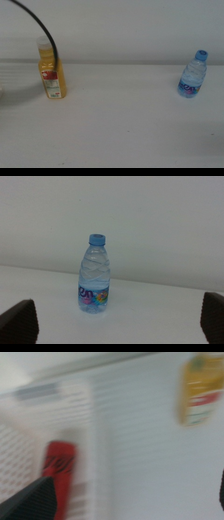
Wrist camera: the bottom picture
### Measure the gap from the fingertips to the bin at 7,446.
Something like 33.2cm.

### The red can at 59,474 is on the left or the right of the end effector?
Pretty sure it's left.

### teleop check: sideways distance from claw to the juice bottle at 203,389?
Should be 10.0cm to the right.

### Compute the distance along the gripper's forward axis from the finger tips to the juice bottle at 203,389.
Approximately 19.6cm.

